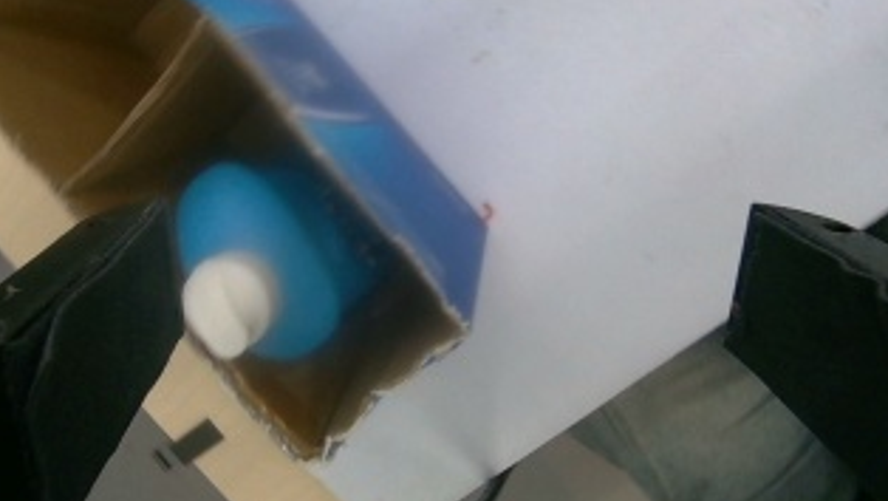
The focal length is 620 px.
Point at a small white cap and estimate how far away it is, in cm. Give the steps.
Location: (224, 307)
Endpoints: (196, 334), (262, 268)
Size in pixels = sqrt((262 - 196)^2 + (334 - 268)^2) = 93 px
Physical size ≈ 3.0 cm
Depth = focal length * physical size / size in pixels = 620 * 3.0 / 93 = 20.0 cm
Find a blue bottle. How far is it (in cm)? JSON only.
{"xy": [272, 258], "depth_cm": 22.3}
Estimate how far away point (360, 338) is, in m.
0.321
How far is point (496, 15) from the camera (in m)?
0.365
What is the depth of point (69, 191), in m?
0.244
